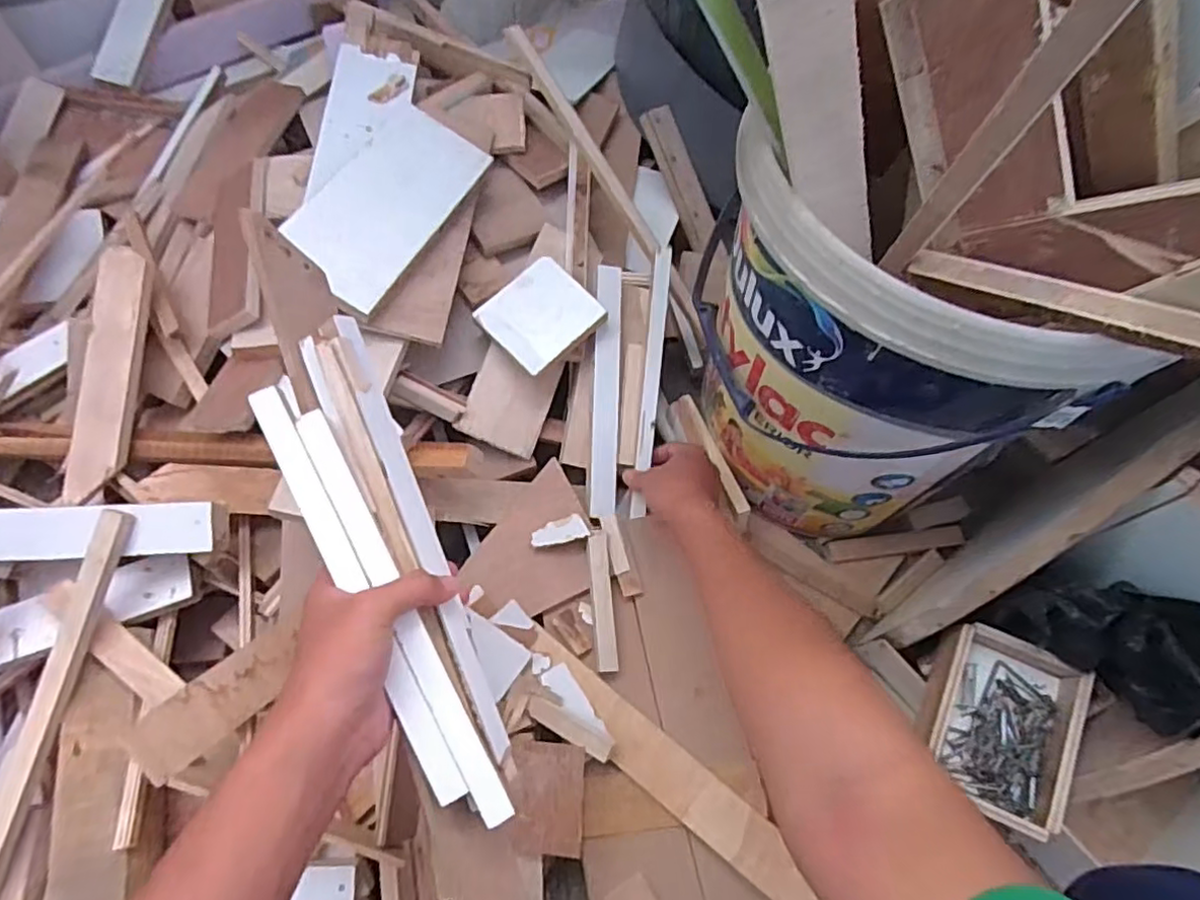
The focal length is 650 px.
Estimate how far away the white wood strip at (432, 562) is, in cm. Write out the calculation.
Opposite edges: (333, 324), (506, 758)
Real size ≈ 28.6 cm
Apparent size = √((506 - 333)² + (758 - 324)²) = 467 px
Depth = focal length · real size / apparent size = 650 · 28.6 / 467 = 39.8 cm
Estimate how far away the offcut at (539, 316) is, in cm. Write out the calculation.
Opposite edges: (501, 348), (578, 282)
Real size ≈ 9.8 cm
Apparent size = √((578 - 501)² + (348 - 282)²) = 101 px
Depth = focal length · real size / apparent size = 650 · 9.8 / 101 = 63.1 cm
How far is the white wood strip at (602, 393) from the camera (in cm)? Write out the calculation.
Opposite edges: (611, 266), (600, 519)
Real size ≈ 24.9 cm
Apparent size = √((611 - 600)² + (519 - 266)²) = 253 px
Depth = focal length · real size / apparent size = 650 · 24.9 / 253 = 64.0 cm
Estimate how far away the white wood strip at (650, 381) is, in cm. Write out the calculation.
Opposite edges: (664, 247), (638, 517)
Real size ≈ 26.8 cm
Apparent size = √((664 - 638)² + (517 - 247)²) = 271 px
Depth = focal length · real size / apparent size = 650 · 26.8 / 271 = 64.3 cm
